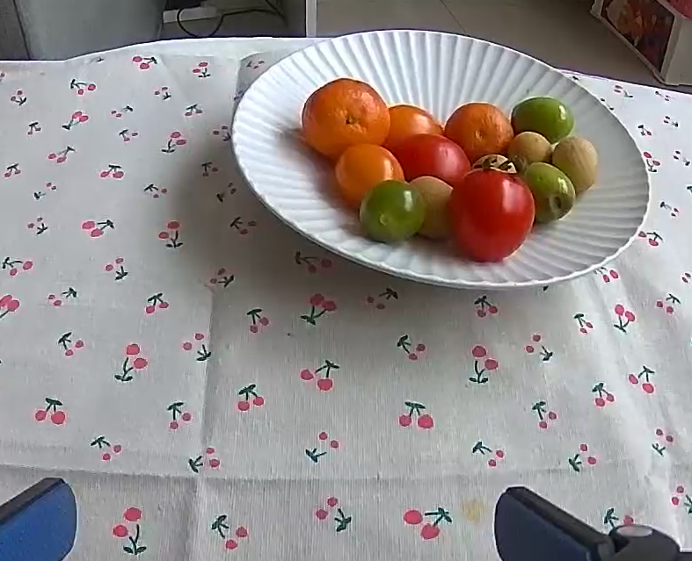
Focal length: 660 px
How big is the depth gap between the spot at pixel x=244, y=58 and the spot at pixel x=624, y=278?
Answer:
11.3 centimetres.
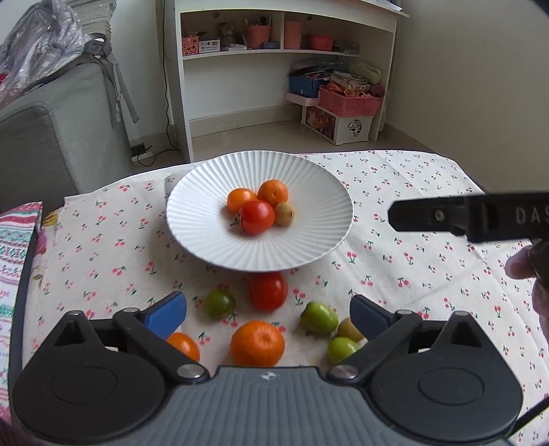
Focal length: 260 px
How big is the depth gap between the spot at pixel x=415, y=117 and the spot at pixel x=310, y=321?
Answer:
86.5 centimetres.
